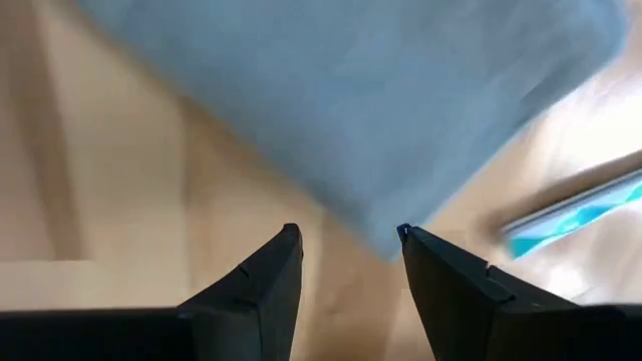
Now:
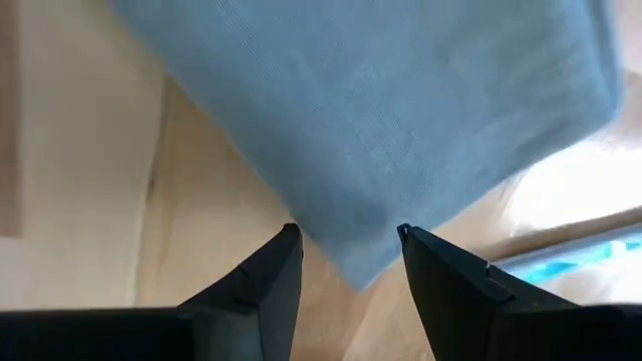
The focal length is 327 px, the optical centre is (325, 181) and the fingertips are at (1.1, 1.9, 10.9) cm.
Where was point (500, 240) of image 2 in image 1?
[526, 192]
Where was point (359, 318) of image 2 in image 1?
[396, 290]
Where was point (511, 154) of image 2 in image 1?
[515, 108]
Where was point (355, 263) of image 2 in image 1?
[383, 236]
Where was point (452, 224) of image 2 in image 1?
[476, 182]
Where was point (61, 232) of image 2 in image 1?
[119, 246]
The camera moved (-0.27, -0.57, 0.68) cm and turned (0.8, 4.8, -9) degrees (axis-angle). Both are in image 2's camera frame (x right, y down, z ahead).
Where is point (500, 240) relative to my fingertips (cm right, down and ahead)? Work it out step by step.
Same point in image 1: (526, 192)
Lens distortion: small
With the camera's turn undone = (526, 192) rotated by (-0.8, -4.8, 9) degrees = (486, 224)
Disparity in y = 224 - 240 = -16 px
Pixels from centre = 224 - 181 = 43 px
Depth = (focal length * move down - pixels from centre * move ahead) / disparity = (327 * (-0.57) - 43 * 0.68) / (-16) = (-186.39 - 29.24) / (-16) = -215.63 / (-16) = 13.5 cm
Right of the camera = (x - centre x) * depth / focal length = (500 - 325) * 13.5 / 327 = 7.2 cm
Down from the camera = (y - centre y) * depth / focal length = (240 - 181) * 13.5 / 327 = 2.4 cm
Offset = (right, down, depth) - fingertips = (7.2, 2.4, 13.5) - (1.1, 1.9, 10.9) = (6.1, 0.5, 2.6) cm
Would the fingertips close on that exact spot? no
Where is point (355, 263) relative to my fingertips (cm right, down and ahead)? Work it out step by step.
Same point in image 1: (383, 236)
Lens distortion: small
With the camera's turn undone = (383, 236) rotated by (-0.8, -4.8, 9) degrees = (346, 246)
Disparity in y = 246 - 263 = -17 px
Pixels from centre = 246 - 181 = 65 px
Depth = (focal length * move down - pixels from centre * move ahead) / disparity = (327 * (-0.57) - 65 * 0.68) / (-17) = (-186.39 - 44.2) / (-17) = -230.59 / (-17) = 13.6 cm
Right of the camera = (x - centre x) * depth / focal length = (355 - 325) * 13.6 / 327 = 1.2 cm
Down from the camera = (y - centre y) * depth / focal length = (263 - 181) * 13.6 / 327 = 3.4 cm
Offset = (right, down, depth) - fingertips = (1.2, 3.4, 13.6) - (1.1, 1.9, 10.9) = (0.1, 1.5, 2.7) cm
Would the fingertips close on that exact spot? no
